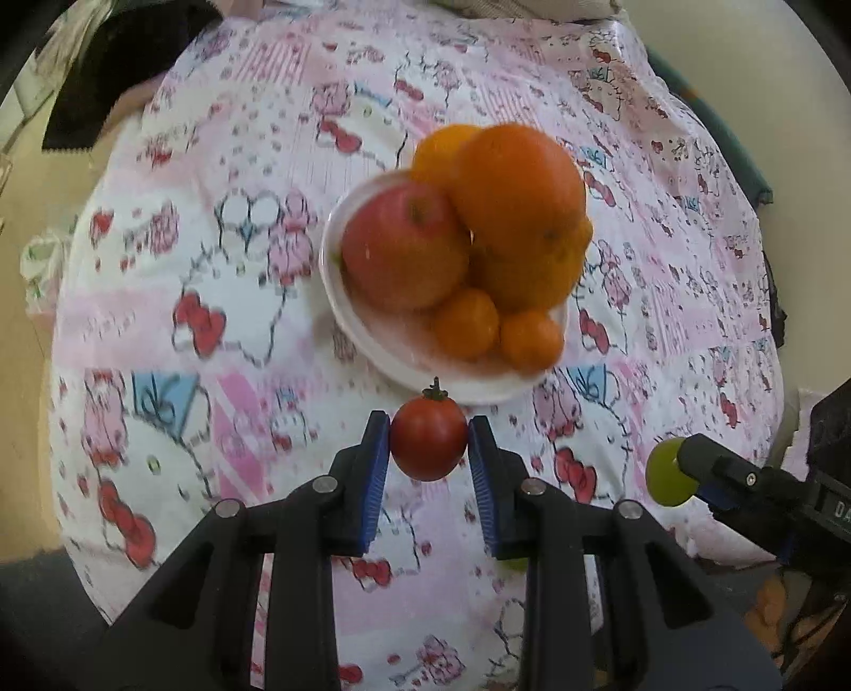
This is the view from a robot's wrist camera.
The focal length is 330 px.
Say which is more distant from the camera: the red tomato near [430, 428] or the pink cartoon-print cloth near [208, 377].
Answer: The pink cartoon-print cloth is the farther one.
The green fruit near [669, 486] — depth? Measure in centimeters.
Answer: Looks like 10.8 centimeters.
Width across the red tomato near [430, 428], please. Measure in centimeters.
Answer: It's about 3.3 centimeters across.
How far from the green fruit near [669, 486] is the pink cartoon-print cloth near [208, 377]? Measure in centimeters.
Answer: 24.8 centimeters or so.
